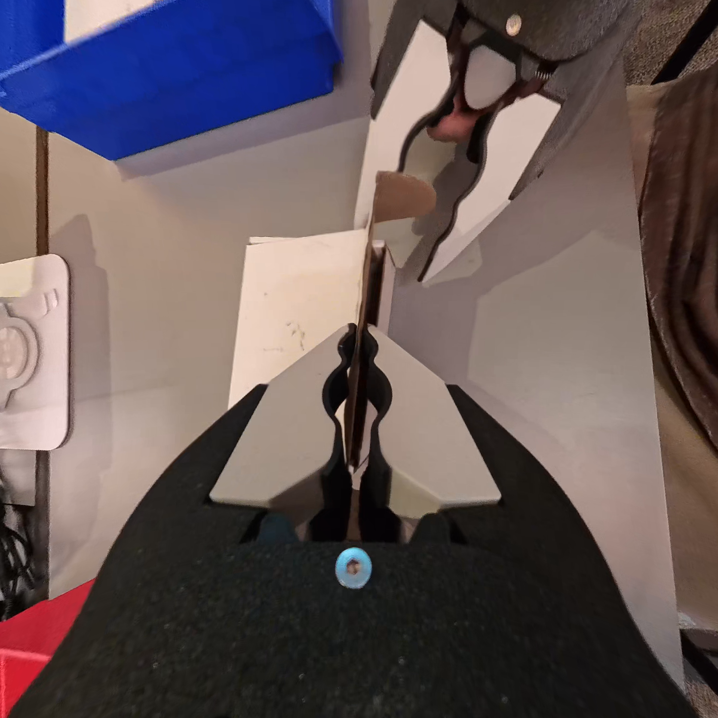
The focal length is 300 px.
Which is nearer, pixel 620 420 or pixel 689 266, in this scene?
pixel 620 420

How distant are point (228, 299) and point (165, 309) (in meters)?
0.076

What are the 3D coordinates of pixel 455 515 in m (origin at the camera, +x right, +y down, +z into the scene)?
(0.020, 0.032, 0.062)

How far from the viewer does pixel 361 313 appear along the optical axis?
13.2cm

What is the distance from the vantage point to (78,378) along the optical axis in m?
0.339

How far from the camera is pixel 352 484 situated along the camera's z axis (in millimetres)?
239

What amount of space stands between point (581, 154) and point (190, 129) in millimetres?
345

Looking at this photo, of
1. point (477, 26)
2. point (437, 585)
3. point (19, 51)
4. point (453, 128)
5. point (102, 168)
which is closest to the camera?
point (437, 585)

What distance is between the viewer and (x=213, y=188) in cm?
30.0

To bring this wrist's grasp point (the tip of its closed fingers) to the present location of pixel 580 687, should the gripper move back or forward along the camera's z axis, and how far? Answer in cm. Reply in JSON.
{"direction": "back", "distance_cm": 11.4}

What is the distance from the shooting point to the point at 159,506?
62 millimetres

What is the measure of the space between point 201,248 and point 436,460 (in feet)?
1.047

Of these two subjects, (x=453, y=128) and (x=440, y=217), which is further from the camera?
(x=440, y=217)

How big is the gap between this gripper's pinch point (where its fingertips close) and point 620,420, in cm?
19.3

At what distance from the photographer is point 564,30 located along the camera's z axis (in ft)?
0.404

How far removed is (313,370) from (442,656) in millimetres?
77

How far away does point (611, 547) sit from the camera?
0.203 m

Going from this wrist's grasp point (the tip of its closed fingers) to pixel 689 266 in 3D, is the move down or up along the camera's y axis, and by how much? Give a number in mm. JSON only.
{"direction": "up", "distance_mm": 56}

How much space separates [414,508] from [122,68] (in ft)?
1.172

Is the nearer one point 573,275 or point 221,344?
point 573,275

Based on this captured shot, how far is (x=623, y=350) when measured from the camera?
0.673 feet

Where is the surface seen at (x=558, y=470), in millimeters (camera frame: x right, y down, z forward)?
(141, 79, 213)

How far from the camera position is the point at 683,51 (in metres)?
0.454

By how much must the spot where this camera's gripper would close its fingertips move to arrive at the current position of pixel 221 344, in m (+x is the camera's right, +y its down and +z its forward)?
(-0.133, 0.001, 0.139)

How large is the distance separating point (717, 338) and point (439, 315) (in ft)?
0.636

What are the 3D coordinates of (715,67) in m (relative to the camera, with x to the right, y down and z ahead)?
(0.288, -0.235, 0.243)

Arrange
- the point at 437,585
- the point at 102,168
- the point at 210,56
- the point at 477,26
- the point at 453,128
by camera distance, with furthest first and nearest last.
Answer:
1. the point at 102,168
2. the point at 210,56
3. the point at 453,128
4. the point at 477,26
5. the point at 437,585
